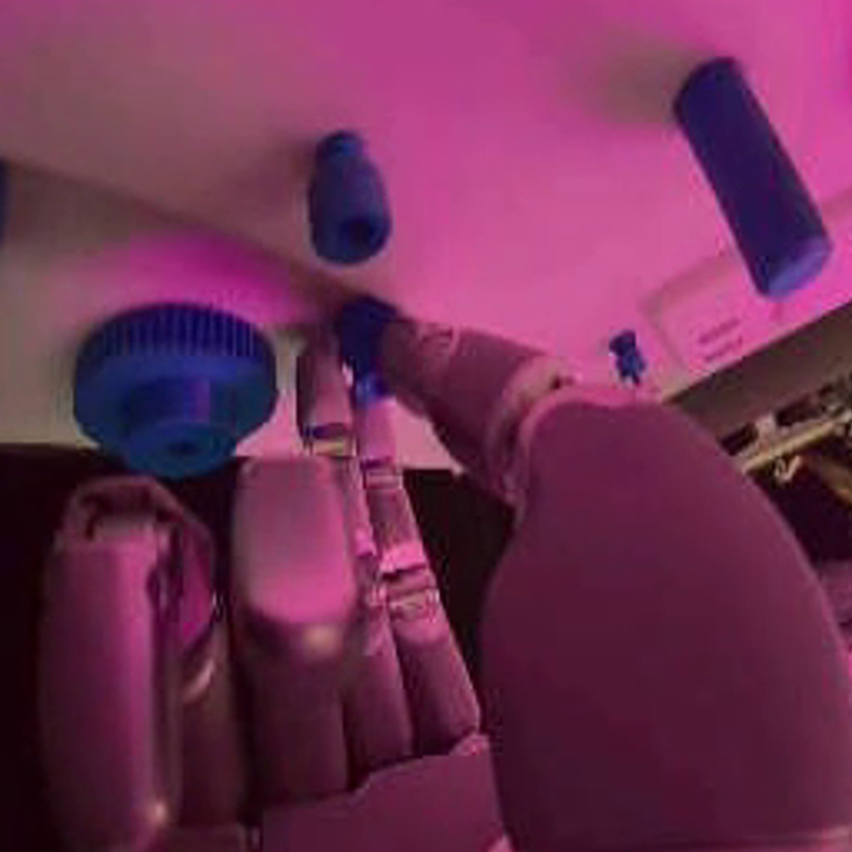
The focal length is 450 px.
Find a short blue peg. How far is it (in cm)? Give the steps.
Pixel: (344, 198)
Endpoints: (349, 134), (349, 264)
Apparent size = 264 - 134 = 130 px
Real size ≈ 1.8 cm
Depth = focal length * real size / apparent size = 450 * 1.8 / 130 = 6.2 cm
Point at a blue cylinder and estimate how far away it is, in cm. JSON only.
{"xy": [757, 174], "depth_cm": 6.4}
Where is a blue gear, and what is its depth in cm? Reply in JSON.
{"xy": [174, 387], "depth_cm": 9.9}
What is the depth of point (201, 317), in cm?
9.7
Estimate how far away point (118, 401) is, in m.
0.094
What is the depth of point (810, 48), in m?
0.066
